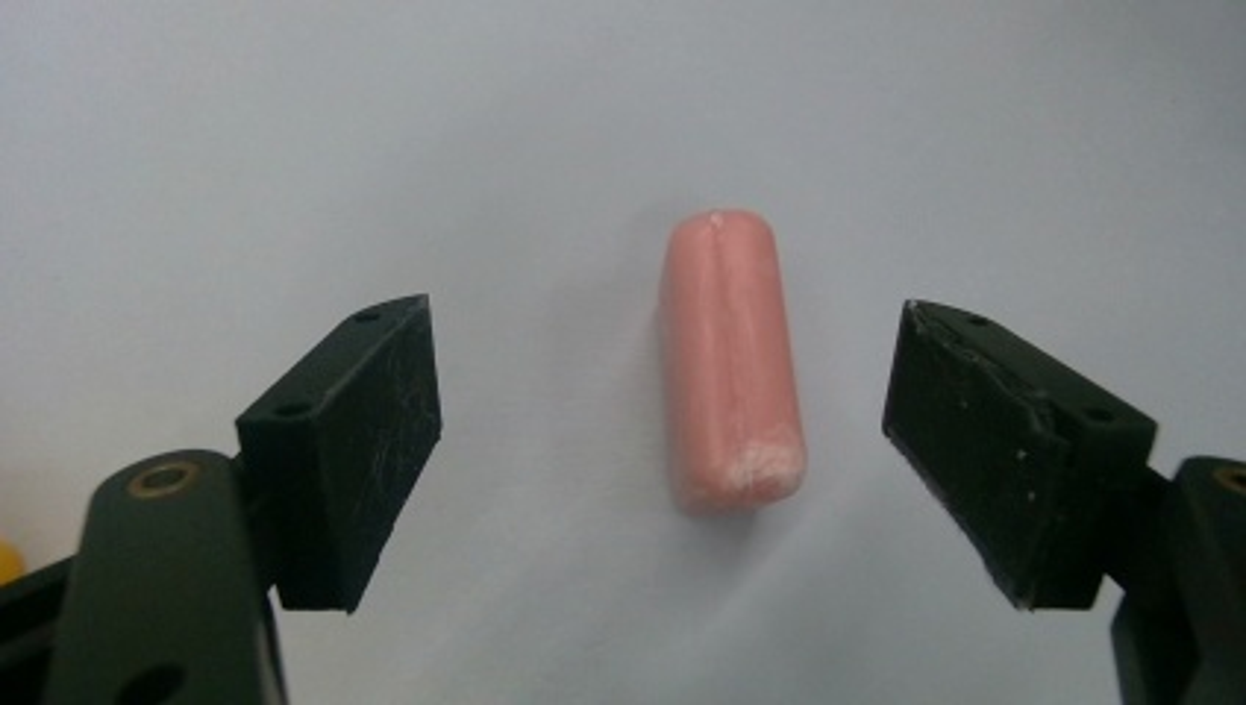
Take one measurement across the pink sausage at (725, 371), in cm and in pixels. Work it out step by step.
Actual span ≈ 7.8 cm
Endpoints: (706, 212), (743, 509)
Span in pixels = sqrt((743 - 706)^2 + (509 - 212)^2) = 299 px
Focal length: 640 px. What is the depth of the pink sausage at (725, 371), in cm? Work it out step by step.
Depth = focal length * actual span / span in pixels = 640 * 7.8 / 299 = 16.7 cm
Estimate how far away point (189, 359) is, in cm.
21.2
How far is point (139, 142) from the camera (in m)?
0.240
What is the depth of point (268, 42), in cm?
25.5
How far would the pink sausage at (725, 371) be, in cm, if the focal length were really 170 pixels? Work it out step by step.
Depth = focal length * actual span / span in pixels = 170 * 7.8 / 299 = 4.4 cm
